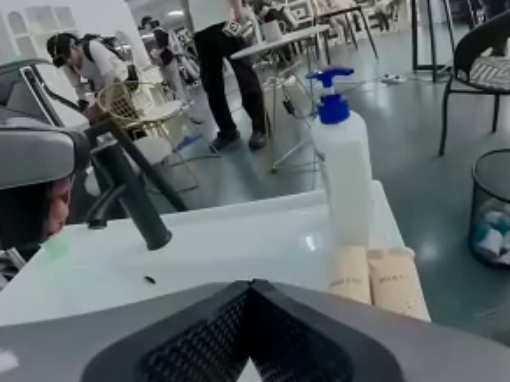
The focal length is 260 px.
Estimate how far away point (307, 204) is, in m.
0.374
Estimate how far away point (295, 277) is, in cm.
28.1
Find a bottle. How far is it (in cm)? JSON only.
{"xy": [337, 130], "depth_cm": 23.9}
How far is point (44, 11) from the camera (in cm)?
227.0
